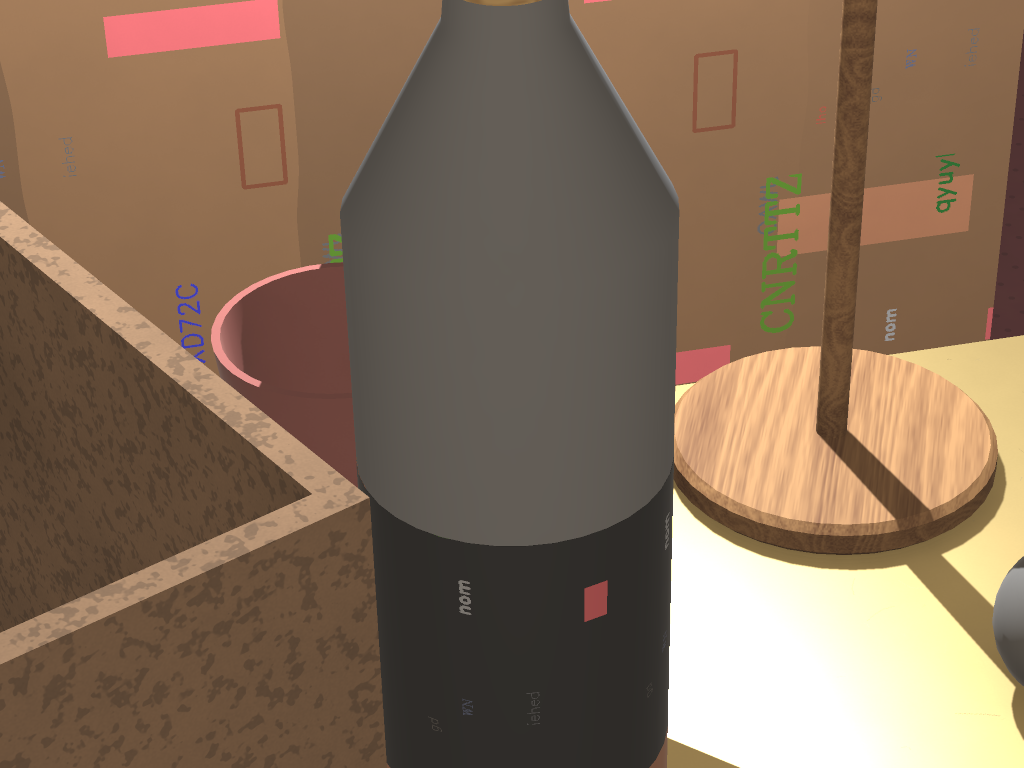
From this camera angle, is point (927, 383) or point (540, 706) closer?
point (540, 706)

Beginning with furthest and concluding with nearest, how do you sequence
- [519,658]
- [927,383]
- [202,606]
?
[927,383]
[519,658]
[202,606]

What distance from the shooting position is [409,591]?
2.098 feet

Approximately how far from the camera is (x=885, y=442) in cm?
90.0

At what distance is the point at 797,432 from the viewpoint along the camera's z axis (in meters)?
0.907

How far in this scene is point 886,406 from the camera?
3.021 feet

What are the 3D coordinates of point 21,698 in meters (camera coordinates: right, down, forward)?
(-0.101, 0.065, 0.488)

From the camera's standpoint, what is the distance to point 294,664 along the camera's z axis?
0.534 meters

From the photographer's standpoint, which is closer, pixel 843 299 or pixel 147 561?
pixel 147 561

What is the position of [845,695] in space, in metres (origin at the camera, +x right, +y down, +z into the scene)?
(0.113, 0.106, 0.800)

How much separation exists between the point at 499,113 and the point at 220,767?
0.169m

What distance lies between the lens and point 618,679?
65.5 cm

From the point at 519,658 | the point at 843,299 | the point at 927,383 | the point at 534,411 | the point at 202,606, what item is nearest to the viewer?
the point at 202,606

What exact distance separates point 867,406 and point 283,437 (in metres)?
0.421

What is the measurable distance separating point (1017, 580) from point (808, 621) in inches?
3.38

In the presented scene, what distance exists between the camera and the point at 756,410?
0.920 m

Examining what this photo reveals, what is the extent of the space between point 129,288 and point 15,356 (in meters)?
0.645

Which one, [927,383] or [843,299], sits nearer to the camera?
[843,299]

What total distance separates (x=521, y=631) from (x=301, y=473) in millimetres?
120

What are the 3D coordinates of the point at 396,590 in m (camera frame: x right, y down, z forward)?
(-0.032, 0.056, 0.644)

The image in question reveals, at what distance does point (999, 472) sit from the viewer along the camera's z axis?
90.6cm

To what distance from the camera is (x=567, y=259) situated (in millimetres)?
576

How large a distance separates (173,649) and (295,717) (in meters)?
0.045
